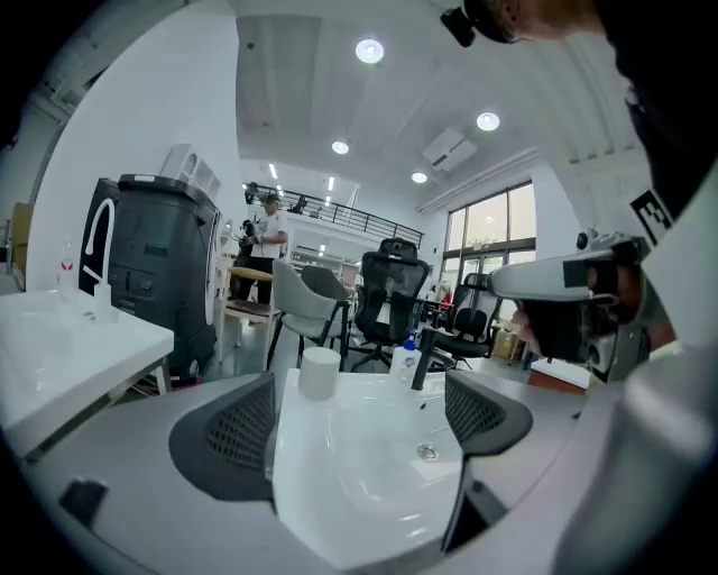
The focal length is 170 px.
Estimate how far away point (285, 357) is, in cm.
135.3
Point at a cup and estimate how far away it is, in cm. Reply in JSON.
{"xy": [318, 373], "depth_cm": 32.5}
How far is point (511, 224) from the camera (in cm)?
341.7
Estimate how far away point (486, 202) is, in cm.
422.6
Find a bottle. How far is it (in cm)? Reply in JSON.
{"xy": [408, 361], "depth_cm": 41.5}
